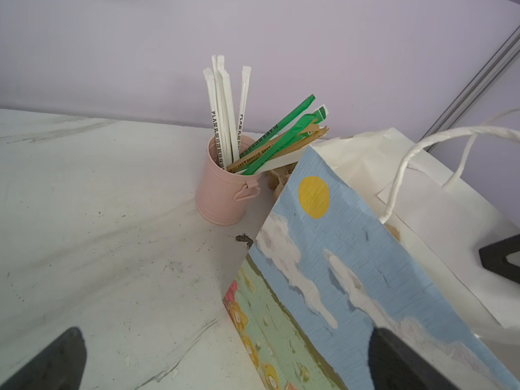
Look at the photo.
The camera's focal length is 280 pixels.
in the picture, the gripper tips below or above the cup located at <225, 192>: below
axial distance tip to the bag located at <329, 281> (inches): 3.9
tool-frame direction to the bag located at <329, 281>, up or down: down
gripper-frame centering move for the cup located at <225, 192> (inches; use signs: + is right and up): -0.1, -4.4
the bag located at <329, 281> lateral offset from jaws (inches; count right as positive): 3.0
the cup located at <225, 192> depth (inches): 16.6
